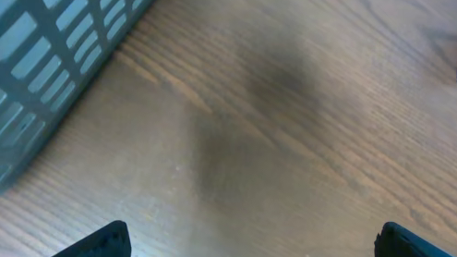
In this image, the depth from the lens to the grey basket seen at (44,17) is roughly 15.6 cm.
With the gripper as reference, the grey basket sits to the left.
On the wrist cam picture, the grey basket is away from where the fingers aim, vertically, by 5.8 cm up.
